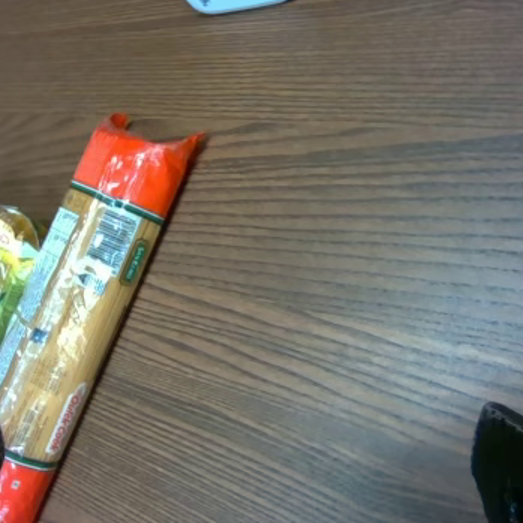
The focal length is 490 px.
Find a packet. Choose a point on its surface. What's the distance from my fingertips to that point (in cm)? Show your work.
Where the fingertips would meet: pixel (234, 429), depth ≈ 9.5 cm
Packet: pixel (131, 170), depth ≈ 33.0 cm
Forward = object depth − fingertip depth = 33.0 − 9.5 = 23.5 cm
Right of the fingertips ≈ -7.1 cm
Down from the fingertips ≈ -9.0 cm
Straight-line distance = √(forward² + right² + down²) = √(23.5² + (-7.1)² + (-9.0)²) = 26.1 cm
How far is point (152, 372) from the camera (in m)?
0.325
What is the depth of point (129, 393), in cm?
32.8
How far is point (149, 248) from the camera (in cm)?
33.8
